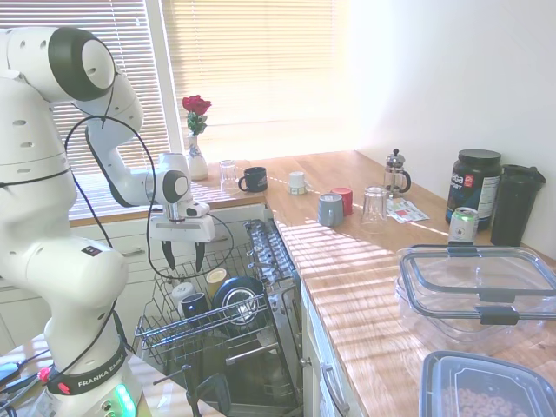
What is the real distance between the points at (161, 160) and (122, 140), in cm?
20.4
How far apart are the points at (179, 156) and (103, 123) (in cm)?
27.9
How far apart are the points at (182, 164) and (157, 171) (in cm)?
9.2
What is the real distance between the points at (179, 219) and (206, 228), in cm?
8.3
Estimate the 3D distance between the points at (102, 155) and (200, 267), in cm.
42.9
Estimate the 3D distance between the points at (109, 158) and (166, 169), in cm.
13.2
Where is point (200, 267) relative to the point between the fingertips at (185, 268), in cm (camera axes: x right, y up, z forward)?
4.8, 0.5, -1.1
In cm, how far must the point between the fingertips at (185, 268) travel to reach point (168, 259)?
5.6
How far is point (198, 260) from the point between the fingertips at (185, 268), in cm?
6.3
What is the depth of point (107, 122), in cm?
65.3
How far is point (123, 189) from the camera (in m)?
0.845
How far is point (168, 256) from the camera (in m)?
1.026
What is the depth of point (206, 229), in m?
0.959
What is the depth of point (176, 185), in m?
0.862
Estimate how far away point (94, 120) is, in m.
0.654
